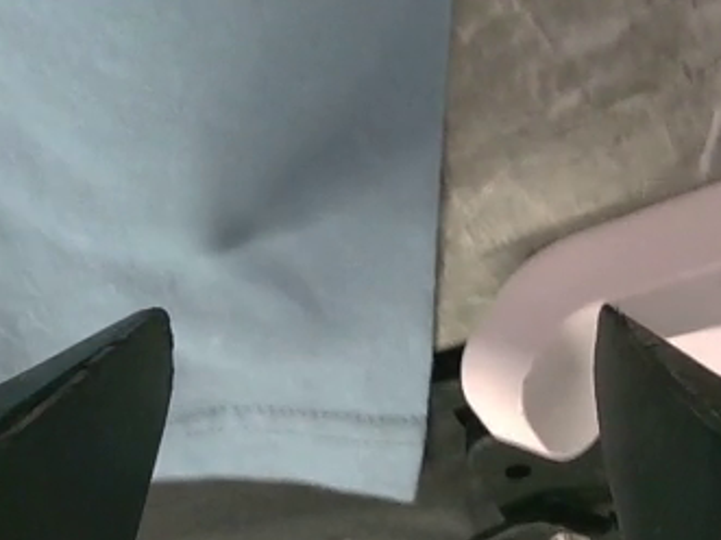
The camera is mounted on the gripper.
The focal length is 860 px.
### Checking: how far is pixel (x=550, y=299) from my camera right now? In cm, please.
15.2 cm

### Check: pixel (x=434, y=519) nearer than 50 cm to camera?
yep

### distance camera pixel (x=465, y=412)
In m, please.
0.195 m

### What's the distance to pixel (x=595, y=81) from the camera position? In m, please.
0.136 m

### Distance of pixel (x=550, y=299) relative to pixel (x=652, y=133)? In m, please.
0.034 m

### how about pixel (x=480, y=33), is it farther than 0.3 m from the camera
nope

